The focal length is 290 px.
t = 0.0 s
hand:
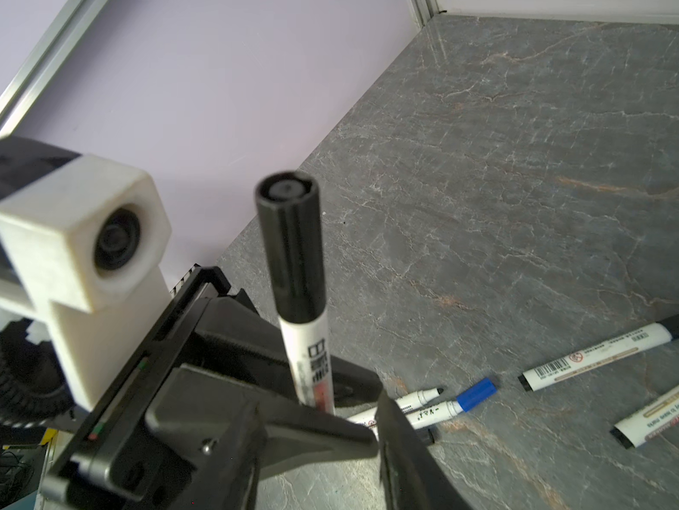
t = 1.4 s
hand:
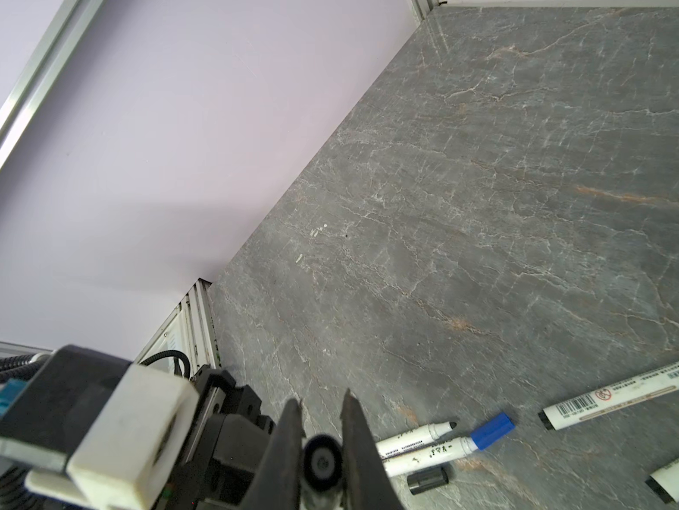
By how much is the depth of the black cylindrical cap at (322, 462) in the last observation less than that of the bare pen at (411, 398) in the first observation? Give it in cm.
21.7
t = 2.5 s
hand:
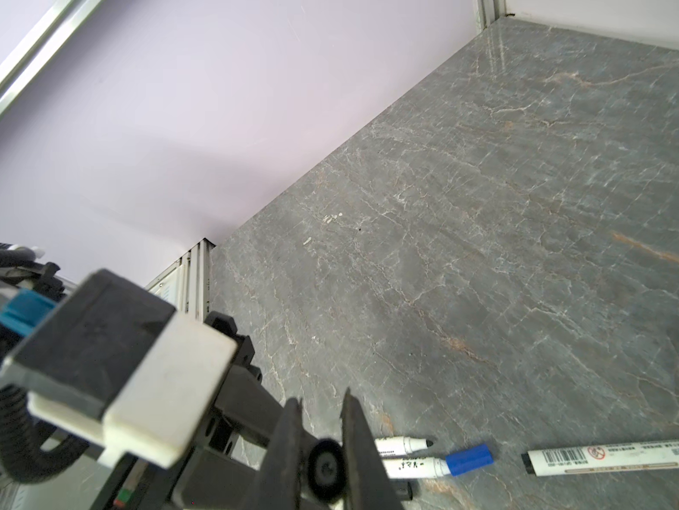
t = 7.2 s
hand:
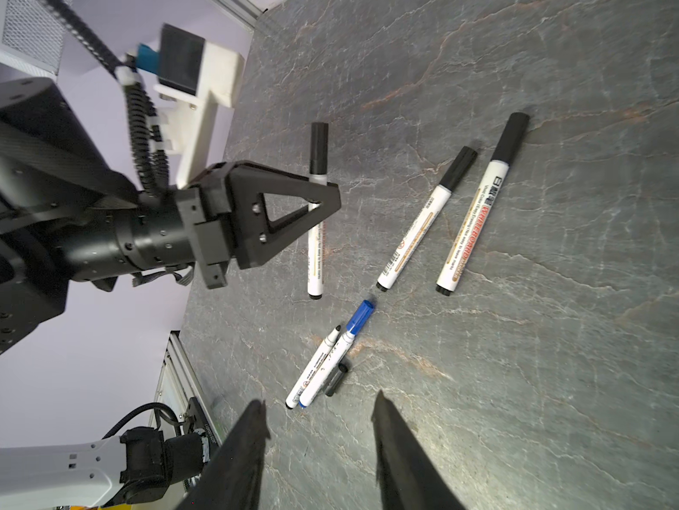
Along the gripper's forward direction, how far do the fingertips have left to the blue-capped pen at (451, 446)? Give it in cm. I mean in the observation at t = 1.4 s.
9.2
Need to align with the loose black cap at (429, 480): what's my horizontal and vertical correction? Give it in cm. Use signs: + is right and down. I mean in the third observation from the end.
+9.8, +19.7
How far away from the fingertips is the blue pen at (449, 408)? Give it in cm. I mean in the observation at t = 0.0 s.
22.9
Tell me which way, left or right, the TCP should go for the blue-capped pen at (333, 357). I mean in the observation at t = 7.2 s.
right
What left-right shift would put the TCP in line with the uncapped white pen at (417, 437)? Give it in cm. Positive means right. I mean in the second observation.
+9.3
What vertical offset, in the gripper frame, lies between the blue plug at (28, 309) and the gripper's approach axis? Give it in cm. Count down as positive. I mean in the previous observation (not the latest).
-3.7
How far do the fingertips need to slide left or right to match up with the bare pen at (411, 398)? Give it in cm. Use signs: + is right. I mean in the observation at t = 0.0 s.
+9.4
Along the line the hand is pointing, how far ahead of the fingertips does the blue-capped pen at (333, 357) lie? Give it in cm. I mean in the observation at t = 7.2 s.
16.5
